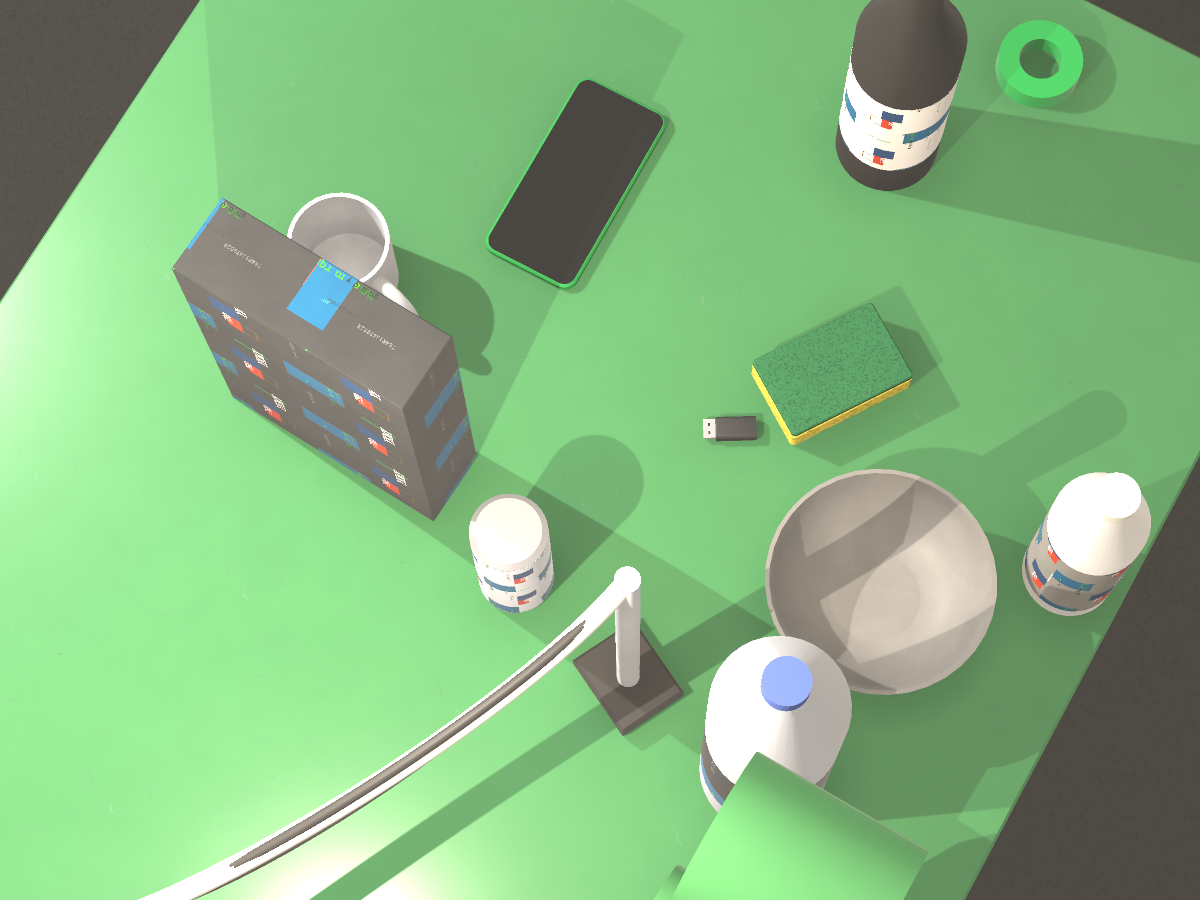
Tell me the distance from the viewpoint to the box seen at 329,358. Round it. Answer: 1.7 metres
checking depth order, the plug seen at 730,428 or the bottle seen at 774,713 nearer the camera? Answer: the bottle
I need to know: is pixel 28,855 over 1 metre from the camera? True or false? Answer: true
From the camera, how far is pixel 938,591? Round it. Answer: 1.9 metres
